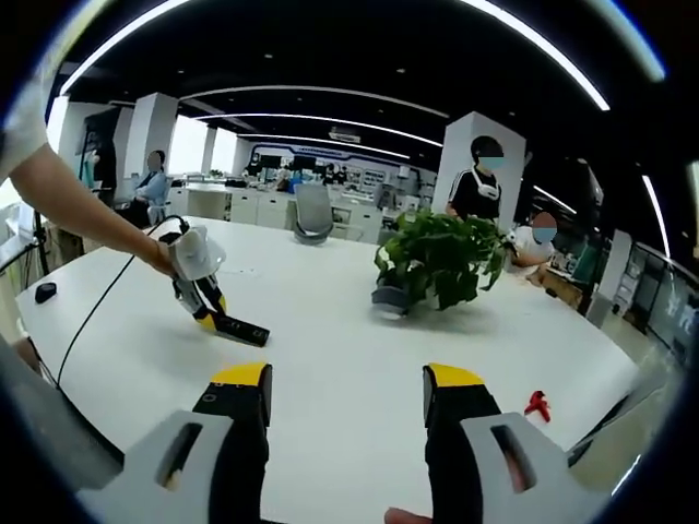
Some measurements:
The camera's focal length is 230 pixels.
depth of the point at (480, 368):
413 mm
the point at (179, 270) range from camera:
270 mm
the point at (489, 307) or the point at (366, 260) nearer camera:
the point at (489, 307)
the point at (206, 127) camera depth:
4336 mm
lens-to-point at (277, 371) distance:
339 mm
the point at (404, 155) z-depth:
4812 mm
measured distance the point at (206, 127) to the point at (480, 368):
6653 mm
